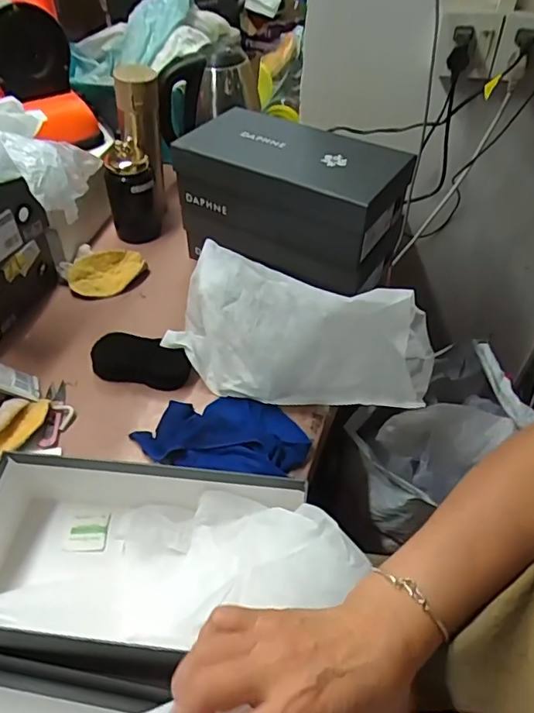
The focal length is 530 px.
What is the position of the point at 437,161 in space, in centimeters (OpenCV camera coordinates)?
(28.8, -32.9, 88.9)

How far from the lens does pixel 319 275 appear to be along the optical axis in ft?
2.41

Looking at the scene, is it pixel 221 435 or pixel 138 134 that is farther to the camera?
pixel 138 134

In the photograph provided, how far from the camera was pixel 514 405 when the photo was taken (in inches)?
30.43

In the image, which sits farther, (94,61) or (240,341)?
(94,61)

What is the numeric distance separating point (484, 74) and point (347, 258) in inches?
15.88

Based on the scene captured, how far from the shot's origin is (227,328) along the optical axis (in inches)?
26.26

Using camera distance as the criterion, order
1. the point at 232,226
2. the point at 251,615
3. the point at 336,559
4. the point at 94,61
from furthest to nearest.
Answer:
the point at 94,61 > the point at 232,226 > the point at 336,559 > the point at 251,615

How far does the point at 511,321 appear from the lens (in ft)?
3.85

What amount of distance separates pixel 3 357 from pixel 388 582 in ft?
1.90

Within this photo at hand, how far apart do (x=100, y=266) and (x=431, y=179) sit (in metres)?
0.58

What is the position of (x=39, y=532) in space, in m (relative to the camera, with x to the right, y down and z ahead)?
(-0.233, 0.179, 0.538)

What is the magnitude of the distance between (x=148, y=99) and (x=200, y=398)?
18.36 inches

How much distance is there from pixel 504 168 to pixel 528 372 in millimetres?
458

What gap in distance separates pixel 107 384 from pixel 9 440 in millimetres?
131

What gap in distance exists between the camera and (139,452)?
61.1cm

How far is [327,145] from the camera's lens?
69.1cm

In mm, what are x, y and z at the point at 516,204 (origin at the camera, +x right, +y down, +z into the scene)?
(468, -284, 986)

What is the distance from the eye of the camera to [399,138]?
0.90m

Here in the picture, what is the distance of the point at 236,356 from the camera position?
2.123 ft

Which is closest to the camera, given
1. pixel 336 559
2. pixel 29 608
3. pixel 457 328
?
pixel 336 559

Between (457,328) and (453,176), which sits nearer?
(453,176)

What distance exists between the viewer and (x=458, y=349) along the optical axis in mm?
857
